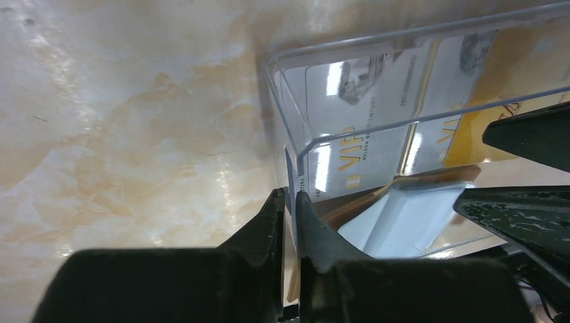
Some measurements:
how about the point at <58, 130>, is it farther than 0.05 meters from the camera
yes
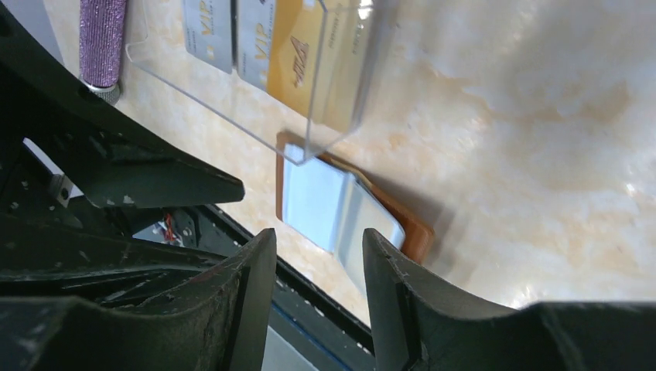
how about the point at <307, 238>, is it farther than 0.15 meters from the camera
yes
